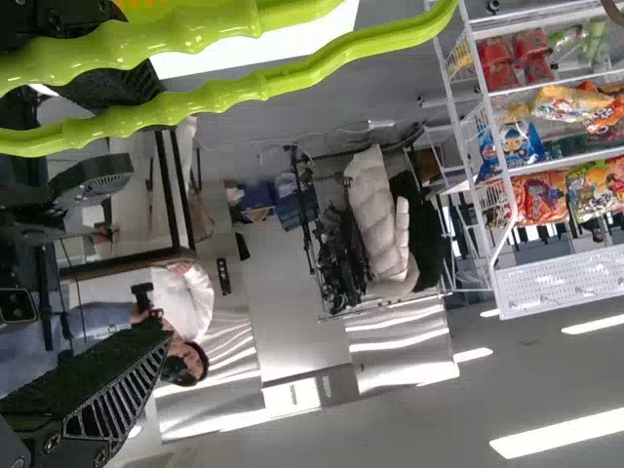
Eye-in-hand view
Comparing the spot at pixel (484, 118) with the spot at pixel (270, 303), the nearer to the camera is the spot at pixel (484, 118).
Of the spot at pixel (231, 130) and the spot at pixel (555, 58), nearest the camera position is the spot at pixel (555, 58).
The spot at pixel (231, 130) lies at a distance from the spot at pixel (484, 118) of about six feet.
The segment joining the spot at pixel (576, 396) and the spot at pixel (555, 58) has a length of ten feet.
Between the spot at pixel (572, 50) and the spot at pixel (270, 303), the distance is thirteen feet.
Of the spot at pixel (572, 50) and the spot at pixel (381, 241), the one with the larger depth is the spot at pixel (381, 241).
